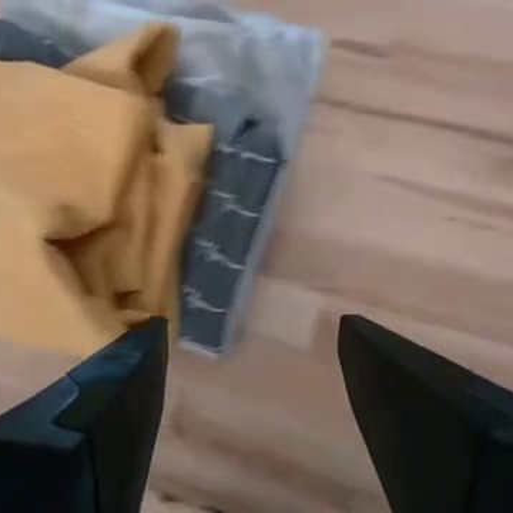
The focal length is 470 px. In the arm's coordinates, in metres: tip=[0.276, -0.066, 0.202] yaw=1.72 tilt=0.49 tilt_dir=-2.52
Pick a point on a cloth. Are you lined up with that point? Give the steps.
Cloth: pixel (49, 177)
Going straight down, the gripper lands at: (307, 308)
Error right in the picture: about -0.127 m
Error up in the picture: about 0.071 m
Picture right, in the arm's axes = (cos(yaw), sin(yaw)) = (cos(1.72), sin(1.72)) = (-0.149, 0.989)
Picture up, in the arm's axes = (-sin(yaw), cos(yaw)) = (-0.989, -0.149)
Move = error right * picture right + error up * picture up = -0.127 * (-0.149, 0.989) + 0.071 * (-0.989, -0.149) = (-0.051, -0.136) m
Target = tip + move = (0.276, -0.066) + (-0.051, -0.136) = (0.225, -0.202) m
Distance to move = sqrt((-0.051)^2 + (-0.136)^2) = 0.145 m
Lined up (within 0.02 m)? 0.145 >= 0.02, so no
